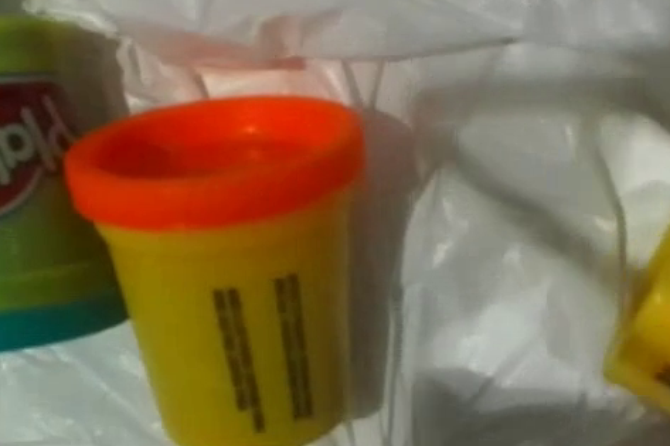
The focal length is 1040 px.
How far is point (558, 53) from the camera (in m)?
0.183
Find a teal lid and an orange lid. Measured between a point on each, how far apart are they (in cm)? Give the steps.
Teal lid: at (16, 329), depth ≈ 17.8 cm
Orange lid: at (224, 142), depth ≈ 18.3 cm
Gap across the image ≈ 4.8 cm
Depth gap = 18.3 - 17.8 = 0.5 cm
Straight-line distance = √(gap across the image² + depth gap²) = √(4.8² + 0.5²) = 4.8 cm
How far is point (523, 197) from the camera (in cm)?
19.7
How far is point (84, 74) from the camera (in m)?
0.189
